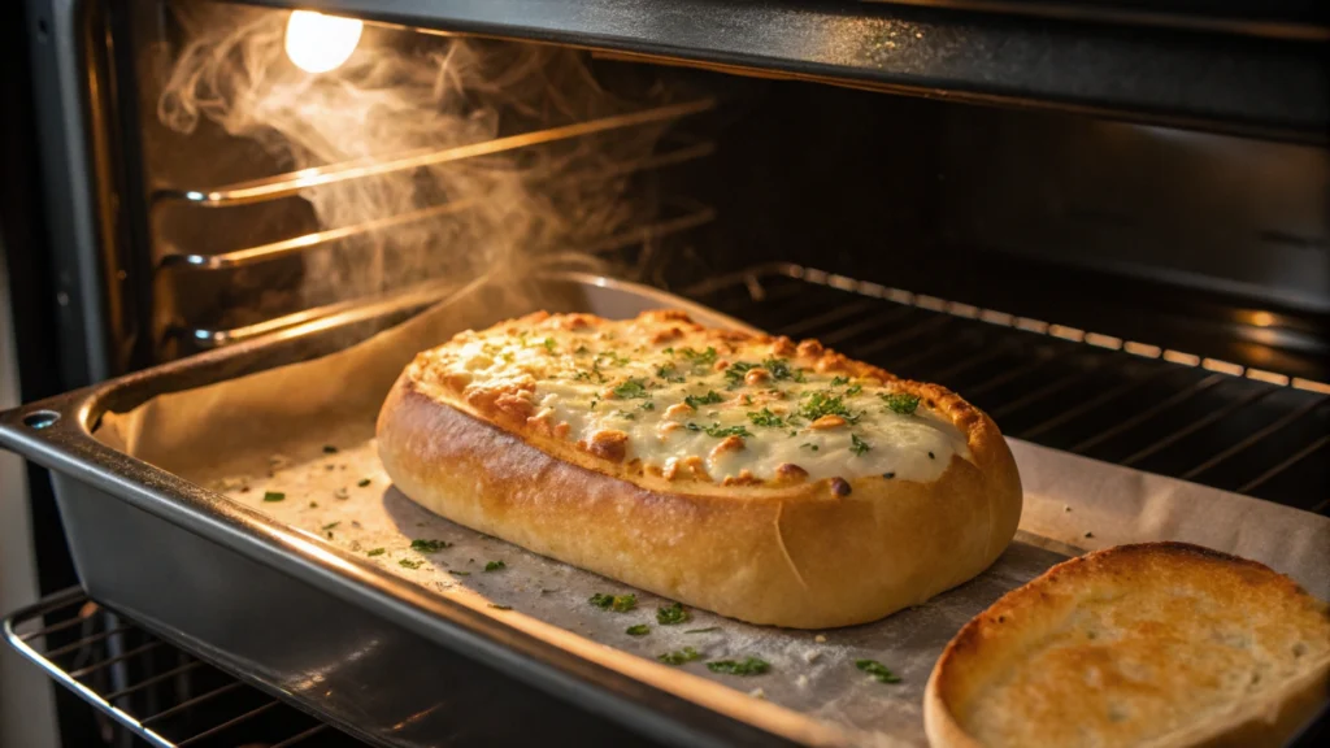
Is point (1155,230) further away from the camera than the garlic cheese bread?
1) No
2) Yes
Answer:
2
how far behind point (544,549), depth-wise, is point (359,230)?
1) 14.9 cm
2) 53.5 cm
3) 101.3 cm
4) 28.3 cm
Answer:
1
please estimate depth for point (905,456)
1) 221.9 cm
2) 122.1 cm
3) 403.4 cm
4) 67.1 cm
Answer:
4
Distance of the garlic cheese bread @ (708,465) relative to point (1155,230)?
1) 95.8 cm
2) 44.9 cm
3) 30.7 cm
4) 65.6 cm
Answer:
3
